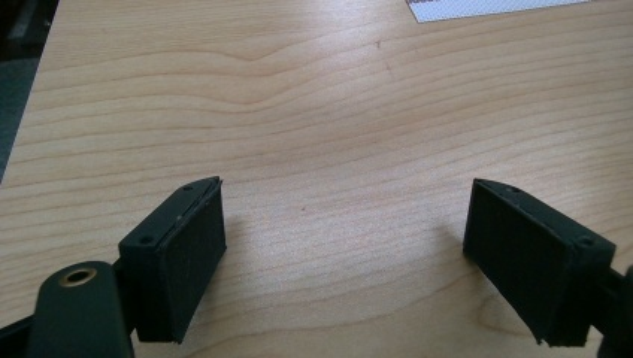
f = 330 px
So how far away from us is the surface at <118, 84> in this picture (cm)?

The camera is 14 cm from the surface at <118, 84>.

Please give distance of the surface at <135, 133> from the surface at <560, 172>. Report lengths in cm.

16 cm

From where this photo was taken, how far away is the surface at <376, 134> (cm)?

12 cm or so.

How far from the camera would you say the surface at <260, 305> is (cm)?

It's 10 cm away.

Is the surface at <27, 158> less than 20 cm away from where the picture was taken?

Yes.

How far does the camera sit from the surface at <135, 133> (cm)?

Maybe 12 cm.

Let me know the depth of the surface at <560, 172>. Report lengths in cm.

Close to 12 cm.

